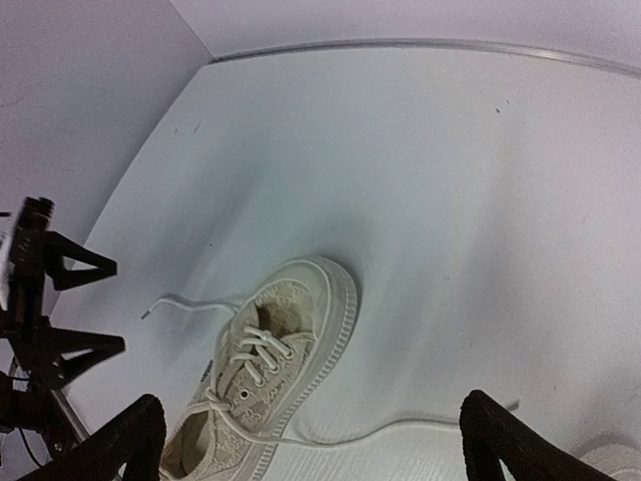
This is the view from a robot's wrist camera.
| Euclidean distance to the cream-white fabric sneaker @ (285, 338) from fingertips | 6.9 in |
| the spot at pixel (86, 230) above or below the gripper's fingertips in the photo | above |
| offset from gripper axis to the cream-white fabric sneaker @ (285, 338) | left by 0.9 in, down by 3.9 in |
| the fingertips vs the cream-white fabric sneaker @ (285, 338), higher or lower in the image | lower |
